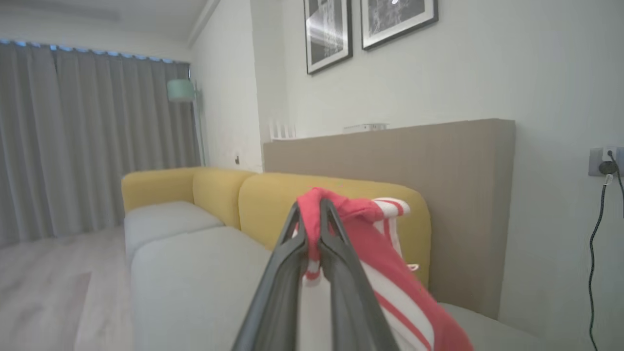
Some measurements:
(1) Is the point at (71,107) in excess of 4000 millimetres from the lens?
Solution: no
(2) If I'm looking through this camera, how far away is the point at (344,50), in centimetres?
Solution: roughly 141.9 centimetres
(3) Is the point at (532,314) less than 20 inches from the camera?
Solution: no
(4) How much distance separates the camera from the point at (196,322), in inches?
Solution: roughly 24.6 inches
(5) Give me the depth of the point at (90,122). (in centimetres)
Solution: roughly 265.9 centimetres
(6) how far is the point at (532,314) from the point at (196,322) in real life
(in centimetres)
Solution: roughly 122.5 centimetres
